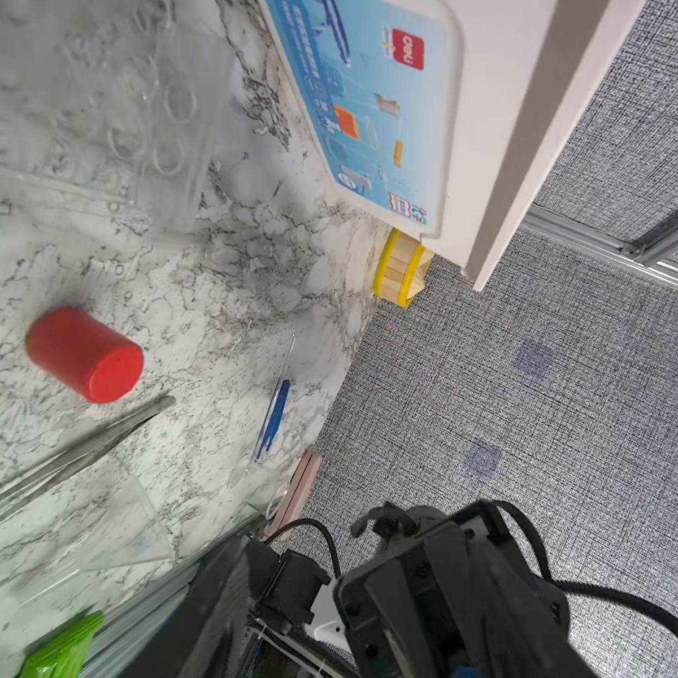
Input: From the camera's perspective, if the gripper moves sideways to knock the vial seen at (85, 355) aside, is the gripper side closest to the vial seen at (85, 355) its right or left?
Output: left
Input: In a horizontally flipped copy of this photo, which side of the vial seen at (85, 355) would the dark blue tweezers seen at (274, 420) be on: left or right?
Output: left
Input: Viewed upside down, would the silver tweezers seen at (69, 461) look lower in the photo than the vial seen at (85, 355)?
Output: no
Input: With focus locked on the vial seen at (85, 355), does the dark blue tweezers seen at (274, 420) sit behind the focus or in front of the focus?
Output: behind the focus
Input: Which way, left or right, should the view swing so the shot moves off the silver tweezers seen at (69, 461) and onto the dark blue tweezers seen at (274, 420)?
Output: right
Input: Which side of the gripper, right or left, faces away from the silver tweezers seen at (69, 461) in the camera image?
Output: right
